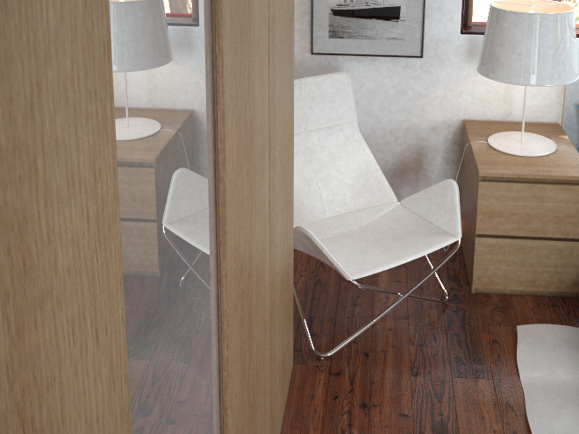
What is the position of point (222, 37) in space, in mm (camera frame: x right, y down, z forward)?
(-98, -254, 1081)

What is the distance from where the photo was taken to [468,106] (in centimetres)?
343

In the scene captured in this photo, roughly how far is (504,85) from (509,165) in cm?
57

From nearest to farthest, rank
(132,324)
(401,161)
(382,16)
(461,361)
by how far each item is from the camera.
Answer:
(132,324) < (461,361) < (382,16) < (401,161)

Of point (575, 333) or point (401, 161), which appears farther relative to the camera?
point (401, 161)

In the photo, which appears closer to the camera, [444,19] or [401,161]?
[444,19]

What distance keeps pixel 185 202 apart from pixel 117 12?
0.35 metres

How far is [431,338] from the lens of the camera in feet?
9.41

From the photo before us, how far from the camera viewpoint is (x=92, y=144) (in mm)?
625

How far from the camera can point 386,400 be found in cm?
259

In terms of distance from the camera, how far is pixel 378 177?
10.4ft

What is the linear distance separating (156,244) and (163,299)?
0.08m

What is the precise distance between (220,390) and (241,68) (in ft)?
1.68

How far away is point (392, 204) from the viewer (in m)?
3.13

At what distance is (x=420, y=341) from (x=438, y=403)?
319 millimetres

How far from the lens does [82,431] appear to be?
2.21 ft

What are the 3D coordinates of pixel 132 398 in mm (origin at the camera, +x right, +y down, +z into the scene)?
(-158, 177, 849)

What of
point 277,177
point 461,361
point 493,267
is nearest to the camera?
point 277,177

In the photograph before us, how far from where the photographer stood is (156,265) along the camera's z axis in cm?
89

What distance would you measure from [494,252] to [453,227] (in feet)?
0.89

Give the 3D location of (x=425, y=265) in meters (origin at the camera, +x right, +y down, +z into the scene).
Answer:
(0.58, 0.20, 3.33)

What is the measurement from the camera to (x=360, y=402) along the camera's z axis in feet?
8.47

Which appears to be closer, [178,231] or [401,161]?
[178,231]
